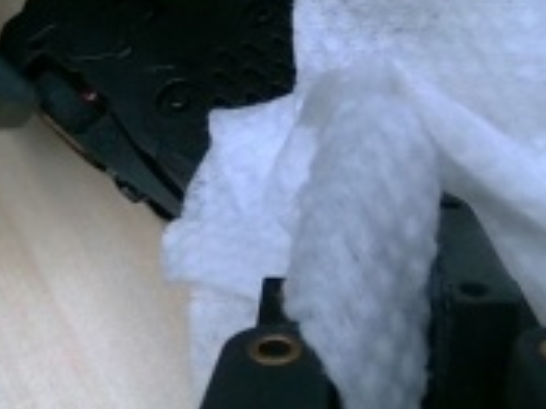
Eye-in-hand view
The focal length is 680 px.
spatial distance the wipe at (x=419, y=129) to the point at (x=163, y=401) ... 8.5 centimetres
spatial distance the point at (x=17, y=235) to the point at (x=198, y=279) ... 8.4 centimetres
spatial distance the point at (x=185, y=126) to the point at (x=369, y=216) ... 6.8 centimetres
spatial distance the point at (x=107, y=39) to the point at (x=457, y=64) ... 8.7 centimetres
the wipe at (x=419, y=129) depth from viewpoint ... 8.9 centimetres
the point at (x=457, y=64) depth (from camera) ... 9.5 centimetres
